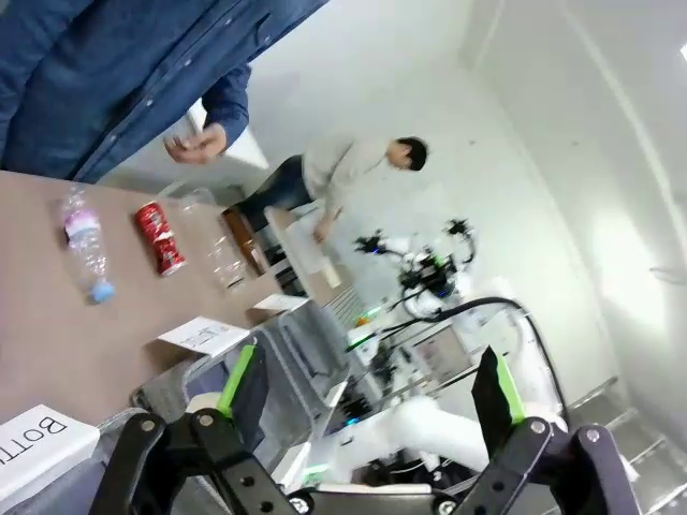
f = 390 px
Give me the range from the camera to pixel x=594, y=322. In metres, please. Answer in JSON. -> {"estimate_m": 3.088}
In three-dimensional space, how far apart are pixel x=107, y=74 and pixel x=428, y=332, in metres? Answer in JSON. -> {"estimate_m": 2.532}
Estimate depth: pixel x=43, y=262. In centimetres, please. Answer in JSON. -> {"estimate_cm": 40.2}
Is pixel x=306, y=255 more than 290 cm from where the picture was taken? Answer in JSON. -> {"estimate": false}
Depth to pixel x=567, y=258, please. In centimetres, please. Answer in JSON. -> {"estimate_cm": 313.3}
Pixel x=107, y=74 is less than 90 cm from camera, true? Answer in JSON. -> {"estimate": true}
